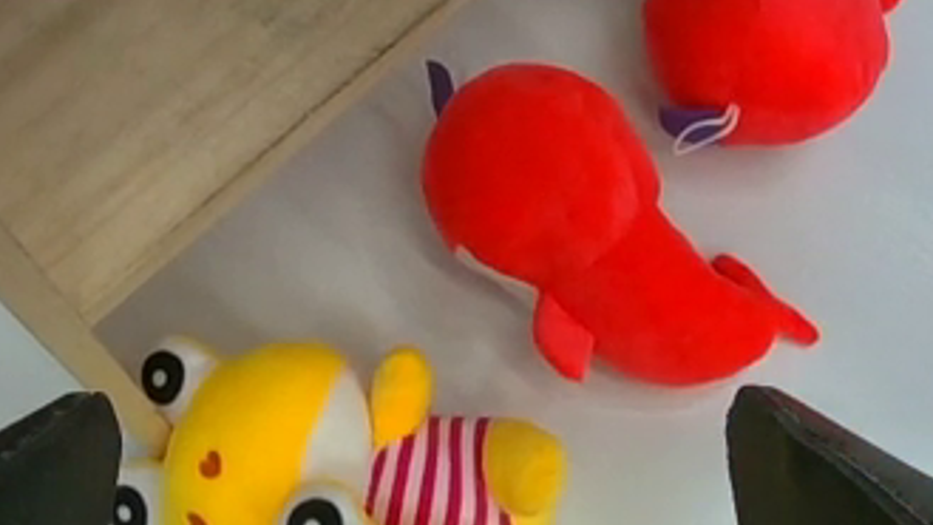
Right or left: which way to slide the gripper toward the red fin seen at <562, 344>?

I'd say right.

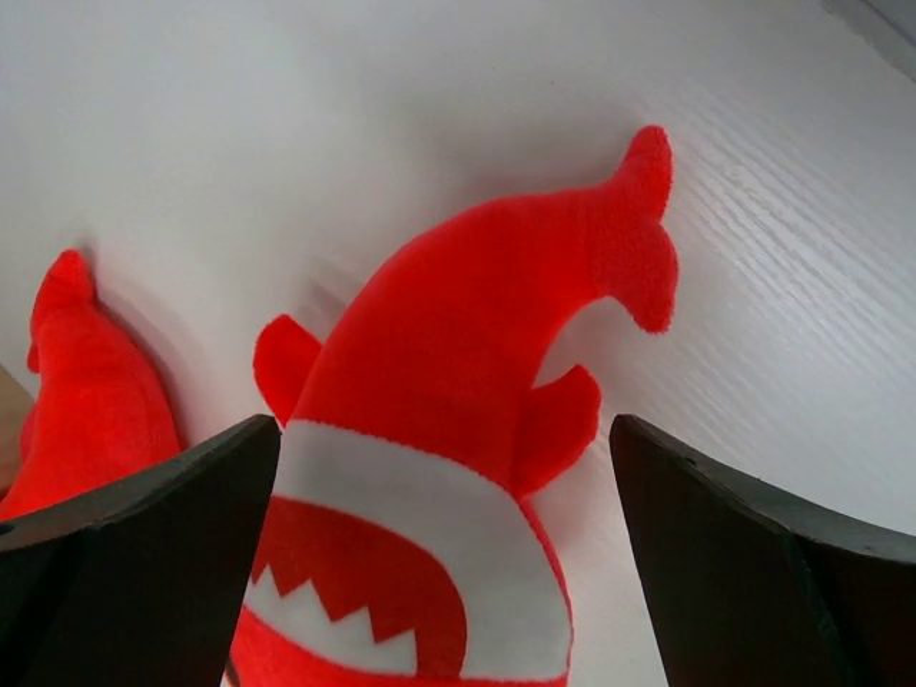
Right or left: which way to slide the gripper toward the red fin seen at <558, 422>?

I'd say right.

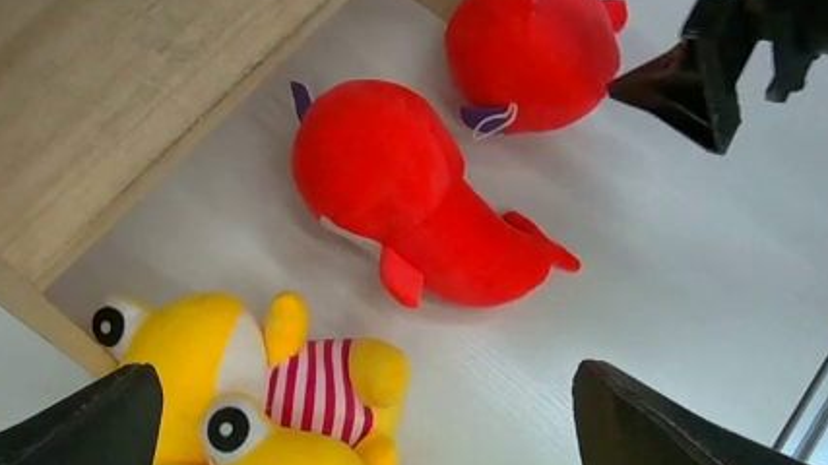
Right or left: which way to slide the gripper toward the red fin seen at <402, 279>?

I'd say right.

